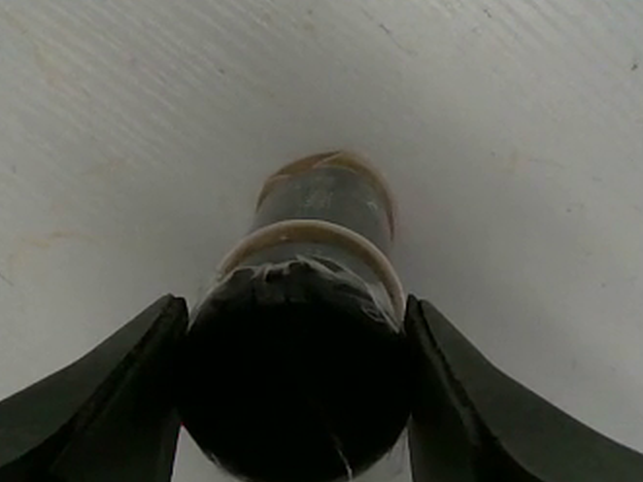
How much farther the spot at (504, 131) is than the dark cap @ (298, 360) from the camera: 9 cm.
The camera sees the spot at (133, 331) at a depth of 12 cm.
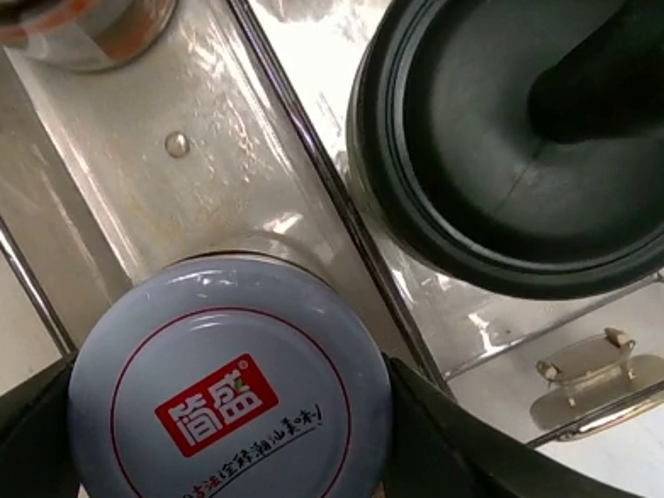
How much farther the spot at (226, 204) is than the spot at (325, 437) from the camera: 10 cm.
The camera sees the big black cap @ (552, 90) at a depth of 10 cm.
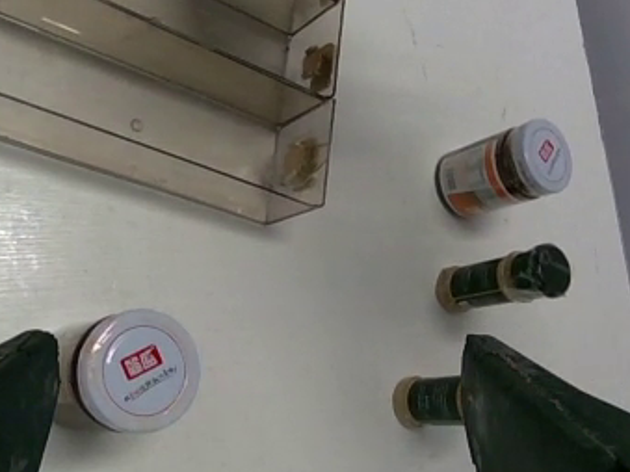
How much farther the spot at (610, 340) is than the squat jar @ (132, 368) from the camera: 41 cm.
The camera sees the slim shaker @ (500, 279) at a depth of 57 cm.
